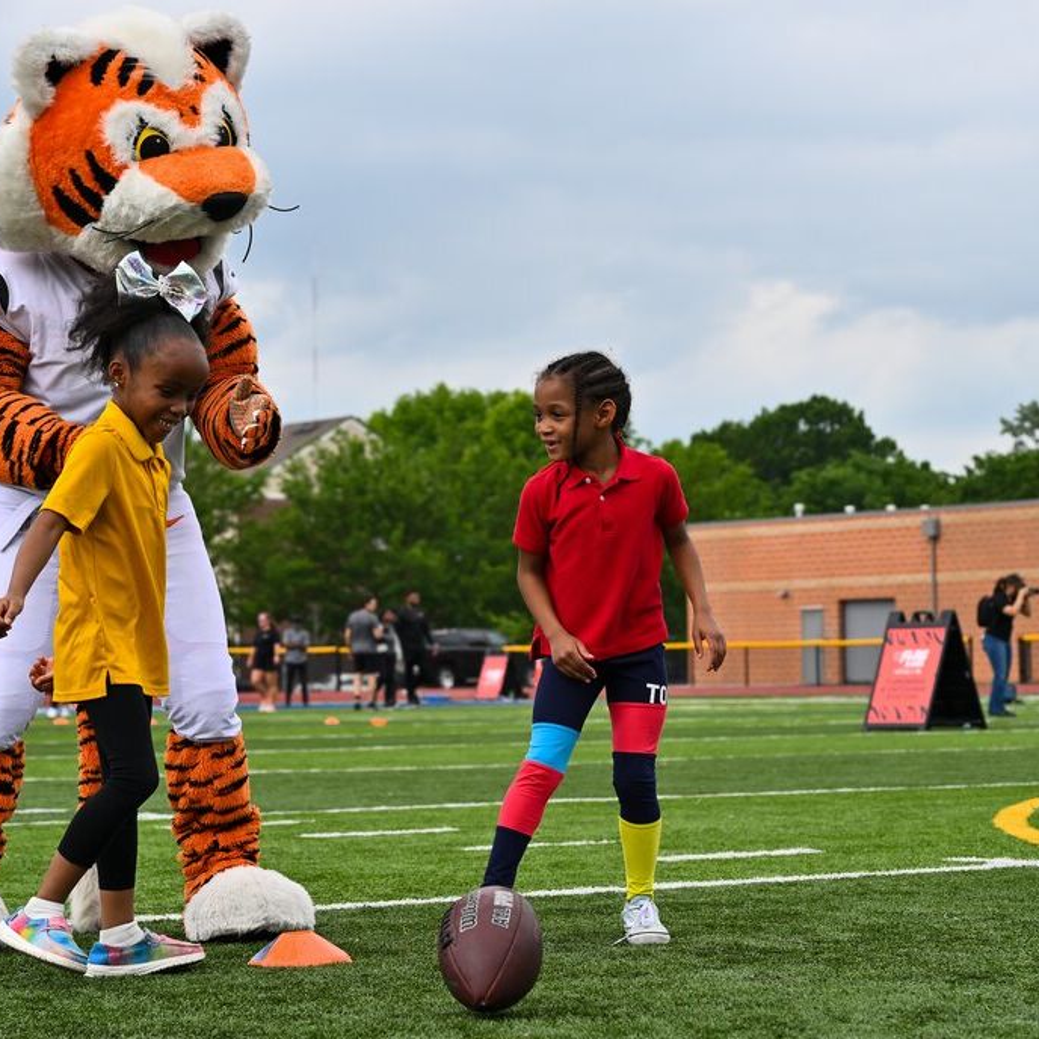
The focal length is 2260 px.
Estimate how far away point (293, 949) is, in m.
5.70
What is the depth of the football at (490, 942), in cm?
486.7
